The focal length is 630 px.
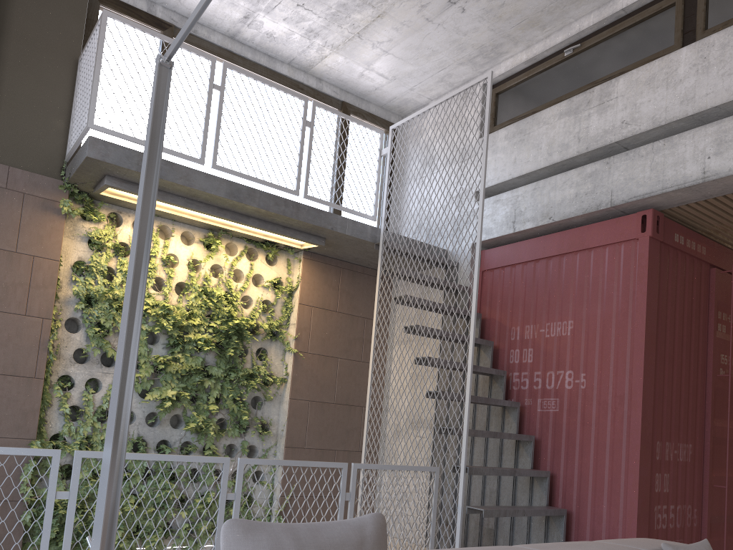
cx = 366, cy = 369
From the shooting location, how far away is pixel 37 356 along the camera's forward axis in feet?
17.1

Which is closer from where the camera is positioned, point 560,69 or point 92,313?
point 92,313

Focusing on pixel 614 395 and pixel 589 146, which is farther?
pixel 589 146

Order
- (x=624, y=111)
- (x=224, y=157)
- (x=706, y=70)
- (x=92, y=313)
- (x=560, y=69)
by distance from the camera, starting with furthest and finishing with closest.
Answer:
(x=224, y=157) → (x=560, y=69) → (x=92, y=313) → (x=624, y=111) → (x=706, y=70)

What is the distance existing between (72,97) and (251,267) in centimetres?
216

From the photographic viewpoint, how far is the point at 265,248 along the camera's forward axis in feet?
21.3

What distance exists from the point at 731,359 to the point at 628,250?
4.49 ft

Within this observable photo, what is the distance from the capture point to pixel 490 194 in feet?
21.6

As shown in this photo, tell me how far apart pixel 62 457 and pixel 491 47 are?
5.57 m

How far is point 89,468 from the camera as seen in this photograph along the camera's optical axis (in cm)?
550

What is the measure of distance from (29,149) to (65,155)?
0.90 feet

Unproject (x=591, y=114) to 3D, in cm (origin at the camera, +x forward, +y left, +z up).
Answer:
(547, -196, 223)

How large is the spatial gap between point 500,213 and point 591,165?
3.43 ft

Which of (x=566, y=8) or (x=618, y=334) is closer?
(x=618, y=334)

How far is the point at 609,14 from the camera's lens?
5449mm

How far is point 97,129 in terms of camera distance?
4.70 metres

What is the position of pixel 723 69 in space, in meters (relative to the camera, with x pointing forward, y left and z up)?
(4.57, -2.60, 2.18)

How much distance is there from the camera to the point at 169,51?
2.59 meters

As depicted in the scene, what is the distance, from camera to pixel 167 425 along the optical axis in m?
5.95

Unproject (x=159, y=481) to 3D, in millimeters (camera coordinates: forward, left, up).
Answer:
(5873, 1939, -1047)

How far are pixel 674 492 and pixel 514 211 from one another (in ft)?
9.55

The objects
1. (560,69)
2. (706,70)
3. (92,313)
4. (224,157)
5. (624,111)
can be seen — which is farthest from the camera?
(224,157)

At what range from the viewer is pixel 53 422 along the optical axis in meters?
5.38
